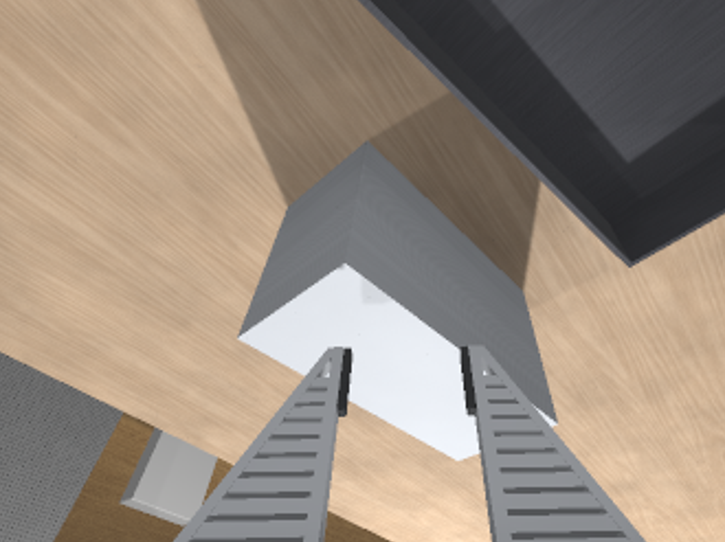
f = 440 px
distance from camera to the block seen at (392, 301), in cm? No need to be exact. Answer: 15 centimeters
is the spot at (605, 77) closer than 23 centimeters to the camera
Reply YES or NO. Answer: YES
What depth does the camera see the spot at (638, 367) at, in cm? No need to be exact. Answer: 29 centimeters
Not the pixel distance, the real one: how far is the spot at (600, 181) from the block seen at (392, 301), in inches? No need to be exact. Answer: 5 inches
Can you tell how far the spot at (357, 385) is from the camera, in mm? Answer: 181 millimeters
